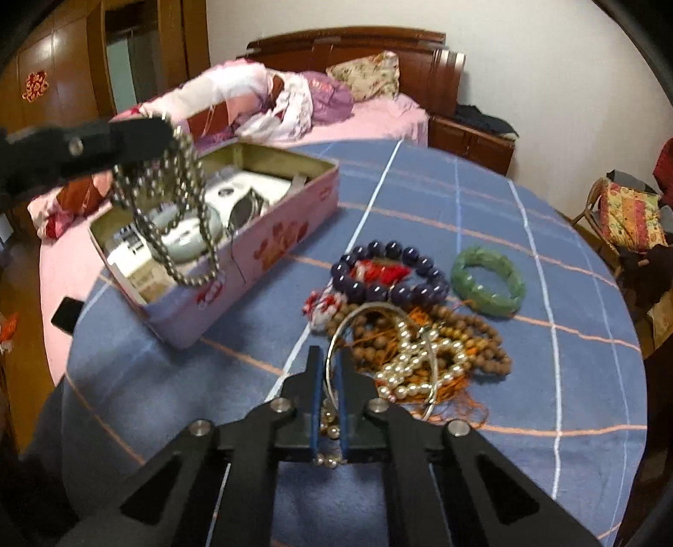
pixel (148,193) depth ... 8 cm
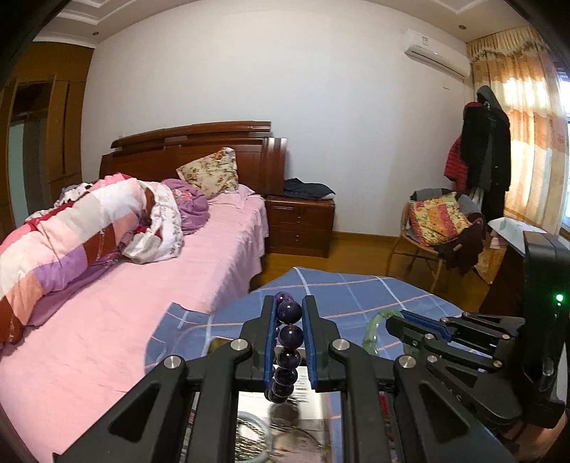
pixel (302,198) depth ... 171 cm
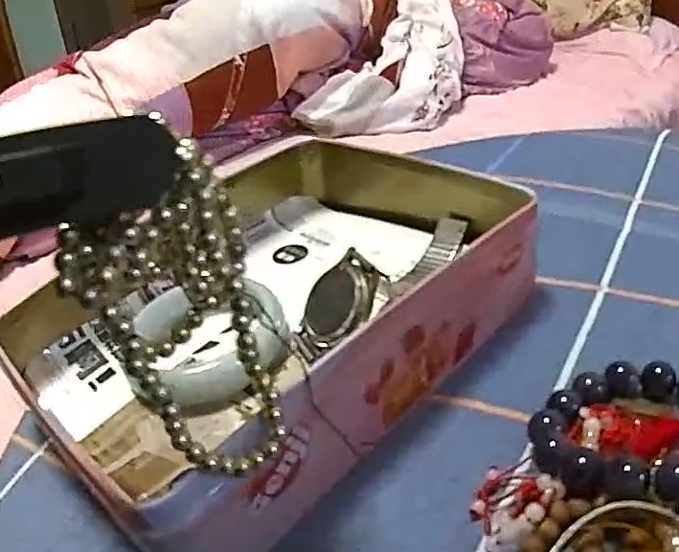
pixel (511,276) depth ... 23 cm
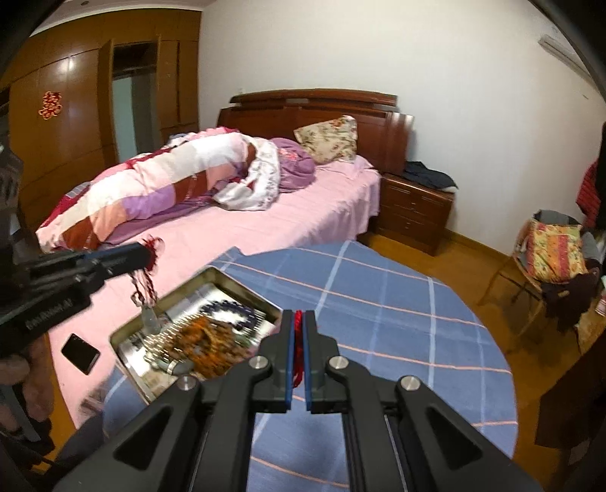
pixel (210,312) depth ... 32 cm
